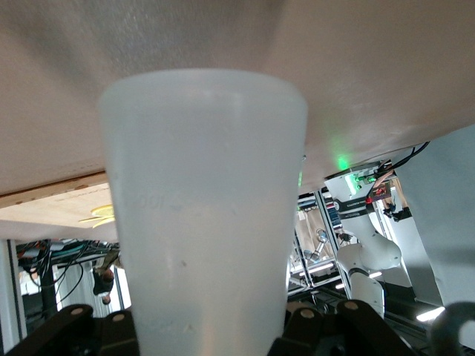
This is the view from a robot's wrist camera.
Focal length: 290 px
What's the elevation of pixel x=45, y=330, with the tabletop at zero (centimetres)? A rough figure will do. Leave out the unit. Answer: 14
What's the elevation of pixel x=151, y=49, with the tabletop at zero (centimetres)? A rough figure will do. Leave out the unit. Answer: 0
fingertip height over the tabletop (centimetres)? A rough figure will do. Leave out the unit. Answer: 14
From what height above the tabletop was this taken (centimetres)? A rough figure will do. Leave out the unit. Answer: 12
